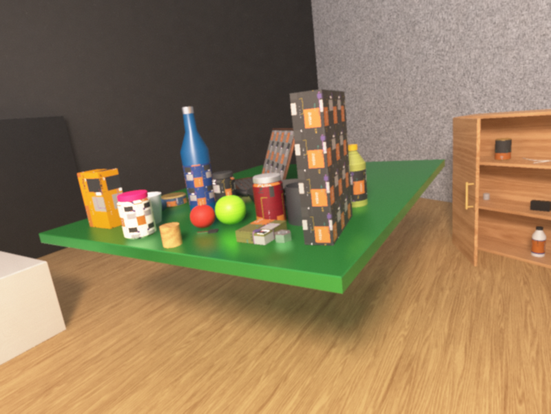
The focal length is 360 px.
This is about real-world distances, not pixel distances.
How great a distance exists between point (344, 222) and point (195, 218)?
36.0 centimetres

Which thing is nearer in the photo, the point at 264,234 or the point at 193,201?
the point at 264,234

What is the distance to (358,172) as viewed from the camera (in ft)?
3.00

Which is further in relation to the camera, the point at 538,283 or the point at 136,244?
the point at 538,283

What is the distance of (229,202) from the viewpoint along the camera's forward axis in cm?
87.7

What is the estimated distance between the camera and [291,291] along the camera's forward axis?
1.80m

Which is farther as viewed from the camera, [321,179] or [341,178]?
[341,178]

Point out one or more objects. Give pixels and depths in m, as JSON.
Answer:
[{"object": "jar", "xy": [269, 196], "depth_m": 0.819}, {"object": "box", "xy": [101, 196], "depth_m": 0.986}]

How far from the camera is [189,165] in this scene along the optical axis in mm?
961

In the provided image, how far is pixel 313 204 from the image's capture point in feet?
2.23

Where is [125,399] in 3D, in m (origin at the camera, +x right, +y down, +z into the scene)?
(-0.503, 0.641, 1.202)

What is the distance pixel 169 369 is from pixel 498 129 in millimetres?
2035

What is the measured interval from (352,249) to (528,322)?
44.28 inches

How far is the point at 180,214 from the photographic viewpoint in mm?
1082

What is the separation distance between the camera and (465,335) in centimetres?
132.0

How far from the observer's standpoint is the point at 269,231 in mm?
744

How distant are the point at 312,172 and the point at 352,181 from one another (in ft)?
0.94

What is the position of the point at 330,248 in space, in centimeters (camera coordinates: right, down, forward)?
(10.3, 7.8, 67.4)
